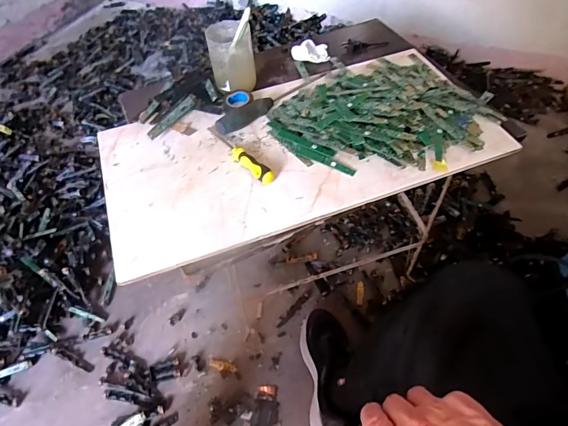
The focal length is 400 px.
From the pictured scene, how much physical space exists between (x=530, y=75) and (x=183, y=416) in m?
1.273

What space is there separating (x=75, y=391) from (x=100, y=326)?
0.443 feet

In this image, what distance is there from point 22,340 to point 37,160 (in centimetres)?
54.7

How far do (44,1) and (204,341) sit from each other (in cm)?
142.8

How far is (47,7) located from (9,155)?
69.7 cm

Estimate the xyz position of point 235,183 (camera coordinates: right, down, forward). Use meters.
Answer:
(-0.068, -0.041, 0.553)

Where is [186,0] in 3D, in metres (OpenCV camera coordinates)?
(-0.380, -0.833, 1.550)

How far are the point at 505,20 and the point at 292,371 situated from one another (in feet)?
3.812

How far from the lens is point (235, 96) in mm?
640

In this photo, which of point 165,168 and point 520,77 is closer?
point 165,168

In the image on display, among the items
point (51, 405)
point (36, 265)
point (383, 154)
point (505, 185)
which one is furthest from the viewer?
point (505, 185)

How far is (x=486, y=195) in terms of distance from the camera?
1015 millimetres

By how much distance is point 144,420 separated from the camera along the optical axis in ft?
2.447

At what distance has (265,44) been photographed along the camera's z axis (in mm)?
1380

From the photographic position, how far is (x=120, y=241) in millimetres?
494

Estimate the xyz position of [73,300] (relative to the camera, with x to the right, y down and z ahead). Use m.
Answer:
(-0.471, 0.195, 0.887)

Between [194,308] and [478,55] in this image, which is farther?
[478,55]

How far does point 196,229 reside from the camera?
513 mm

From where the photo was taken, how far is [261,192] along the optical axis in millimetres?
538

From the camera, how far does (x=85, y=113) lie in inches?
50.40

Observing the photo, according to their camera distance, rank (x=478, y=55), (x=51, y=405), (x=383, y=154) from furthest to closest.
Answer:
(x=478, y=55), (x=51, y=405), (x=383, y=154)

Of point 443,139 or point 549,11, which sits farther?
point 549,11

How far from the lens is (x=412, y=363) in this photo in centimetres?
46.0
